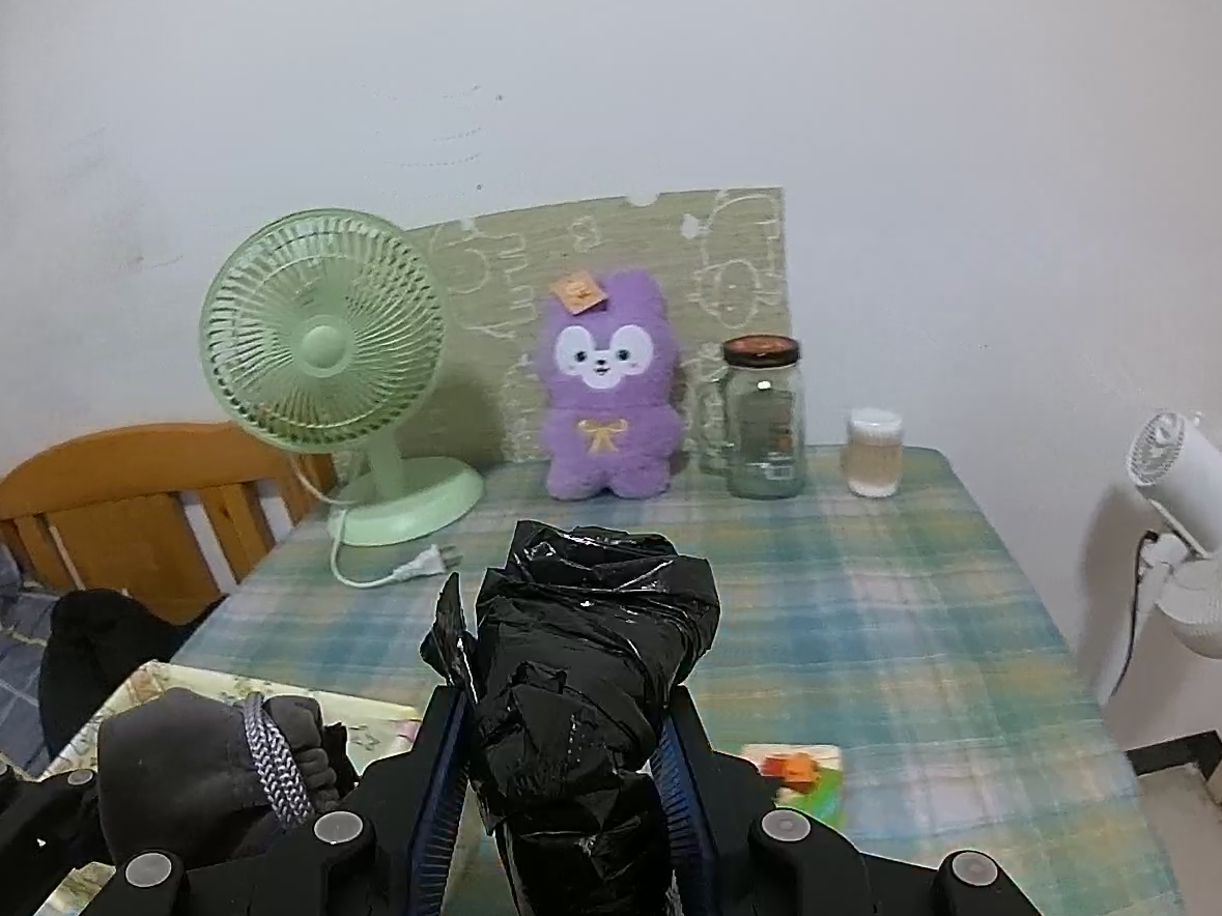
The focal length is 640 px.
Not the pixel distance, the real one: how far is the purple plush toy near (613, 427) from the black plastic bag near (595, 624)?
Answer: around 19.1 inches
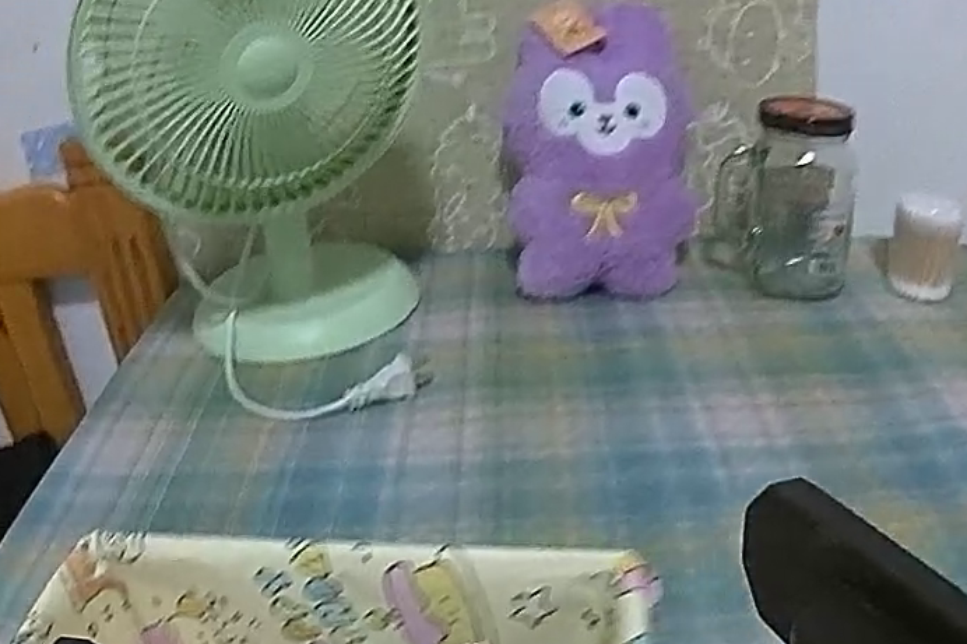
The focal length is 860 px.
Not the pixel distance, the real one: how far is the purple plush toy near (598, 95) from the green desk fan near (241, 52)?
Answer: around 10.4 inches
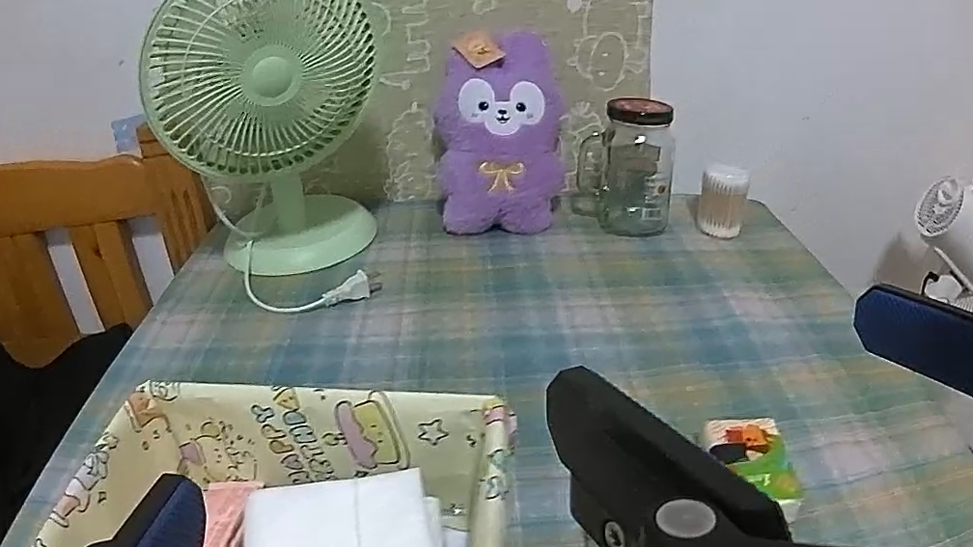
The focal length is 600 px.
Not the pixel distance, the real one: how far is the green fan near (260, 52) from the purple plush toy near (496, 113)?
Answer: around 10.1 inches
